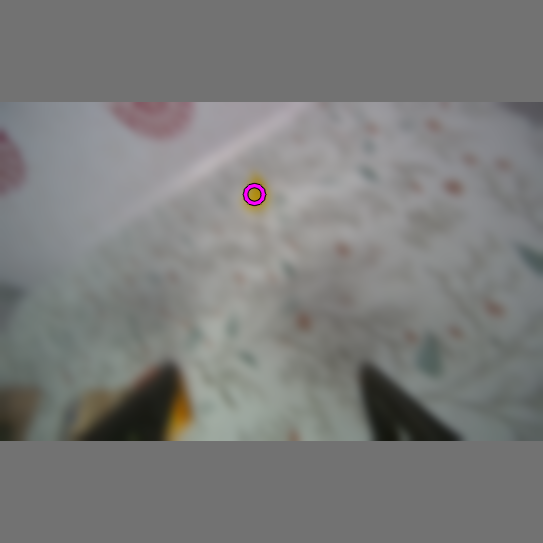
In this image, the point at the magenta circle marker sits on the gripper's left.
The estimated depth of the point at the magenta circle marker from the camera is 30 centimetres.
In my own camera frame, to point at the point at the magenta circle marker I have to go up.
